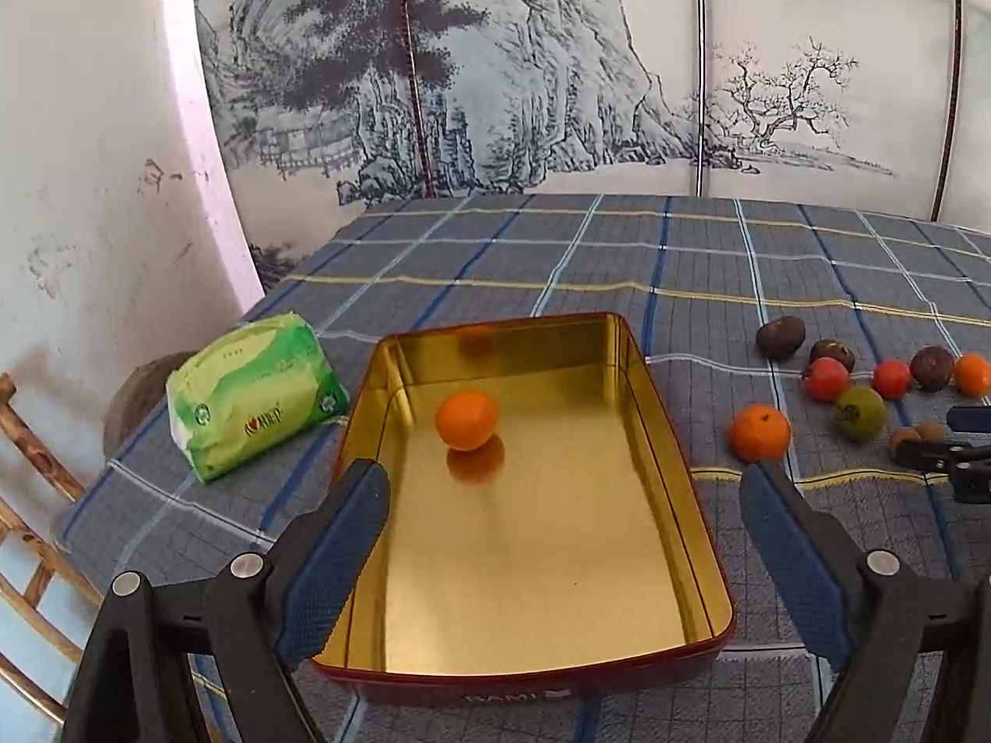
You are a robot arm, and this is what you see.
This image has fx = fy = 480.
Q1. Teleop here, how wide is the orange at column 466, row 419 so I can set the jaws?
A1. For the orange at column 466, row 419, the width is 4.1 cm.

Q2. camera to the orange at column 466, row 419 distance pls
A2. The distance from the camera to the orange at column 466, row 419 is 28.8 cm.

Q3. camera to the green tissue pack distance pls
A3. The green tissue pack appears at a camera distance of 28.6 cm.

